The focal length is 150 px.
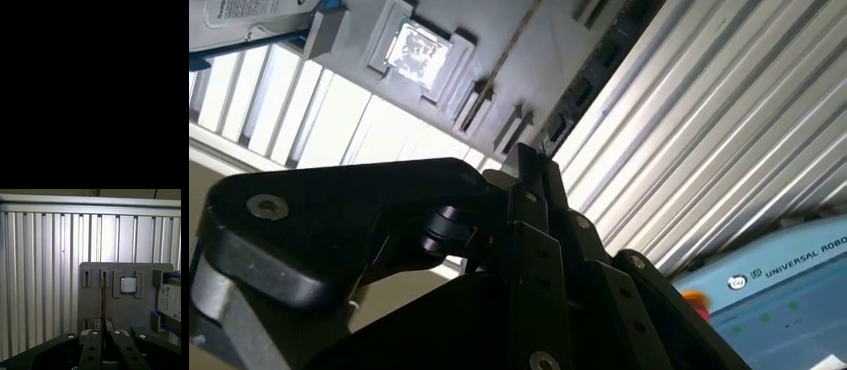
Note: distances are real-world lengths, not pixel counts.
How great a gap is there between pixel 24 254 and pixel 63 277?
97mm

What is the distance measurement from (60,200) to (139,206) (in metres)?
0.168

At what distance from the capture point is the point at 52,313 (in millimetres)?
336

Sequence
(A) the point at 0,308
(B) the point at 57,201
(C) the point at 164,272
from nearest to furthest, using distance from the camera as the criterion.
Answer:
(C) the point at 164,272
(B) the point at 57,201
(A) the point at 0,308

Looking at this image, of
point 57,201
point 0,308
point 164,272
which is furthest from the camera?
point 0,308

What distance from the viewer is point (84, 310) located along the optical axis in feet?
1.077

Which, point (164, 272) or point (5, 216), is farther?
point (5, 216)

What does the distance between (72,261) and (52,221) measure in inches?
3.76

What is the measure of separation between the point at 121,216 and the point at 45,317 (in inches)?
11.02

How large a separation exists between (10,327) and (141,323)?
11.80 inches

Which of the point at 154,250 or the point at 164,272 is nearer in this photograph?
the point at 164,272

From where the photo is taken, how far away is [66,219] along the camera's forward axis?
0.319 m

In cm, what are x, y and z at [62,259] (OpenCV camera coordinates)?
(-6.1, -4.2, 32.7)

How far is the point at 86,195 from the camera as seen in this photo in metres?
0.321

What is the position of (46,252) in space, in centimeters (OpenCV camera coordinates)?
(-9.5, -5.8, 32.5)

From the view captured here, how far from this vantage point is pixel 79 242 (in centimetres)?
32.4

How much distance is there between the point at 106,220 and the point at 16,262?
0.712 feet

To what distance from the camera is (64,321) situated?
1.110 ft

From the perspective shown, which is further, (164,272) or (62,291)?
(62,291)

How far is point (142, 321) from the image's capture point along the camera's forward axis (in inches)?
13.11

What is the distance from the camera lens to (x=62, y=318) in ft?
1.109

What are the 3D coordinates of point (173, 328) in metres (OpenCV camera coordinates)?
(0.150, 0.090, 0.265)

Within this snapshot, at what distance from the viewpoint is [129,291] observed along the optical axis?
316mm
